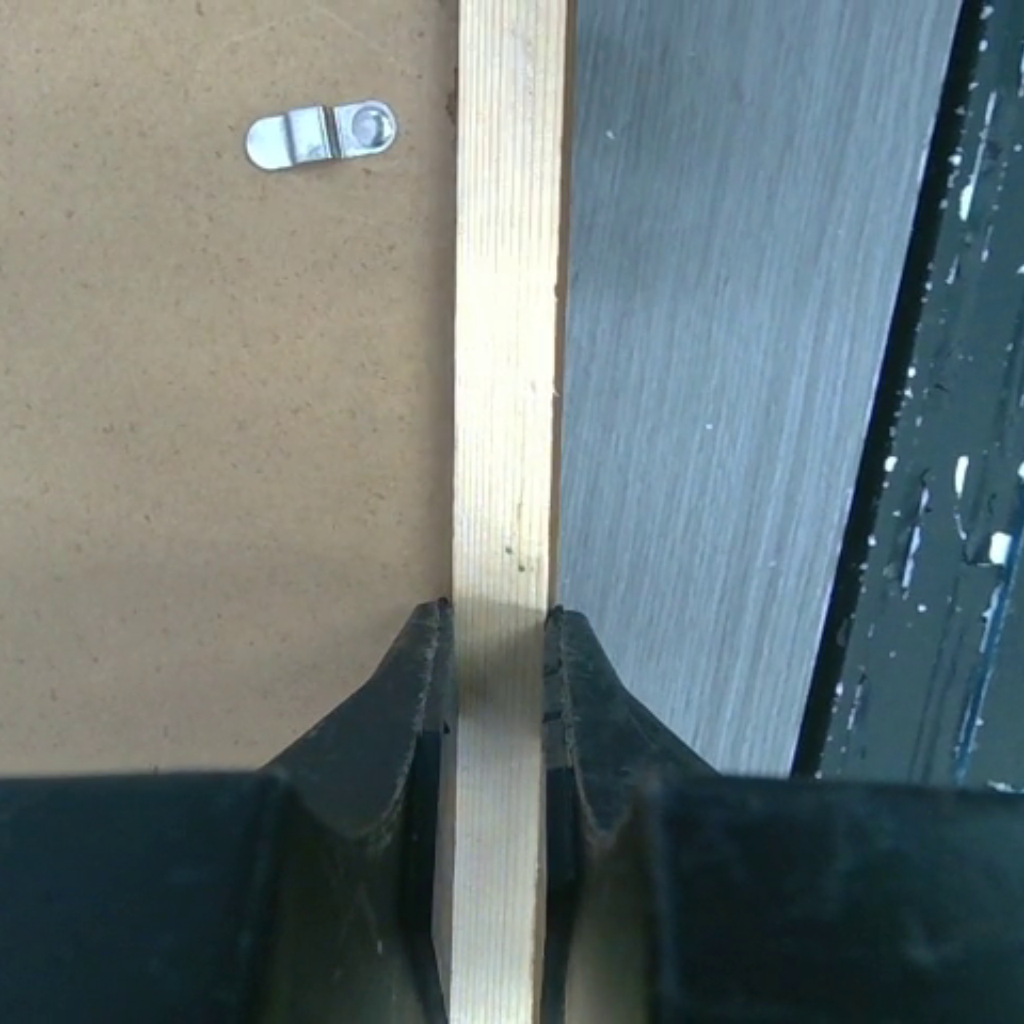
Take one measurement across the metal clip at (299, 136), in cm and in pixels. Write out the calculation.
Real size ≈ 2.2 cm
Opposite edges: (246, 145), (395, 122)
Apparent size = √((395 − 246)² + (145 − 122)²) = 151 px
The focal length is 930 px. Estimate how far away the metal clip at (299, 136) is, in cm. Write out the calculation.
Distance = focal length × real size / apparent size = 930 × 2.2 / 151 = 13.5 cm
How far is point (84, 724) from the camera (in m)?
0.174
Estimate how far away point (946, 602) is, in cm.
33.0
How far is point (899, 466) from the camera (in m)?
0.314
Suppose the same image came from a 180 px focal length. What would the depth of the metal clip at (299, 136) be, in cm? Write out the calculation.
Distance = focal length × real size / apparent size = 180 × 2.2 / 151 = 2.6 cm
